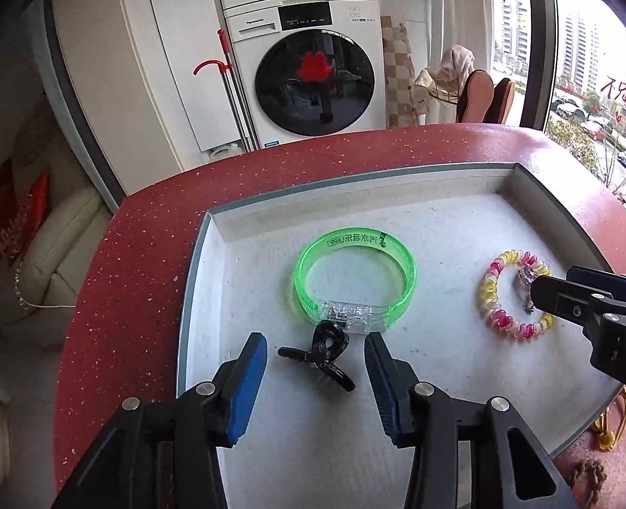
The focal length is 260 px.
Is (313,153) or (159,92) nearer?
(313,153)

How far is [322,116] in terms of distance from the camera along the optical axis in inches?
40.63

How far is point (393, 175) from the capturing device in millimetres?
192

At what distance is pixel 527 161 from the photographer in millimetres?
254

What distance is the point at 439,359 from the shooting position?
0.122 metres

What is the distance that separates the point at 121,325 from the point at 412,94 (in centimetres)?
110.2

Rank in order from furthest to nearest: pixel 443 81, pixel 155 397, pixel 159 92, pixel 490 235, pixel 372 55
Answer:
pixel 372 55
pixel 443 81
pixel 159 92
pixel 490 235
pixel 155 397

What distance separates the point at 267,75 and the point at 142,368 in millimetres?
1071

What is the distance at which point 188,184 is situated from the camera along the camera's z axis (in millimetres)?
307

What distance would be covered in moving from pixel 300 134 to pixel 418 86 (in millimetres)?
552

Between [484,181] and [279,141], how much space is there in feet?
3.448

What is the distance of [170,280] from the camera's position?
19.9cm

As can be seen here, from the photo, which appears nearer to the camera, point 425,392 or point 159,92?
point 425,392

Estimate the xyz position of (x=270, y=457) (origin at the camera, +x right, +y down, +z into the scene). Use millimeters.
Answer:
(-22, 102, 102)

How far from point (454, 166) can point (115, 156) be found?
38.92 inches

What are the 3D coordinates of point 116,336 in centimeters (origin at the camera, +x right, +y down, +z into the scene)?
(-16.7, 6.6, 16.8)

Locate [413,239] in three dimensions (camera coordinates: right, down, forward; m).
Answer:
(0.074, -0.012, 0.182)

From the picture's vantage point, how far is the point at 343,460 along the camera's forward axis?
97 millimetres

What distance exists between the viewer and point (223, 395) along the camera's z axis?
73 millimetres

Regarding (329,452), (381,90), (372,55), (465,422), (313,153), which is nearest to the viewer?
(465,422)

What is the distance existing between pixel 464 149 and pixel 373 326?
0.279 m

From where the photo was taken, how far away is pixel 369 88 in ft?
3.142

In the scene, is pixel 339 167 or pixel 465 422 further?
pixel 339 167
